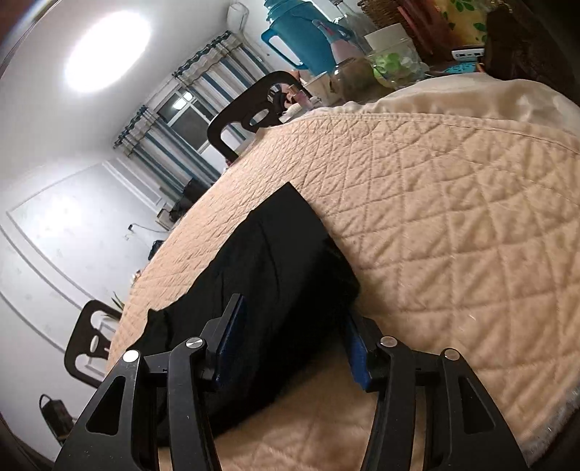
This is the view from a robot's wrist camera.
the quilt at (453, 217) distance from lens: 105mm
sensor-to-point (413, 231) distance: 123mm
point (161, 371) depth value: 61mm
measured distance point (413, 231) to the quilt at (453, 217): 28mm
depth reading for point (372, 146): 212mm
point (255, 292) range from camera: 160mm
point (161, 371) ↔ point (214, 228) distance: 372mm
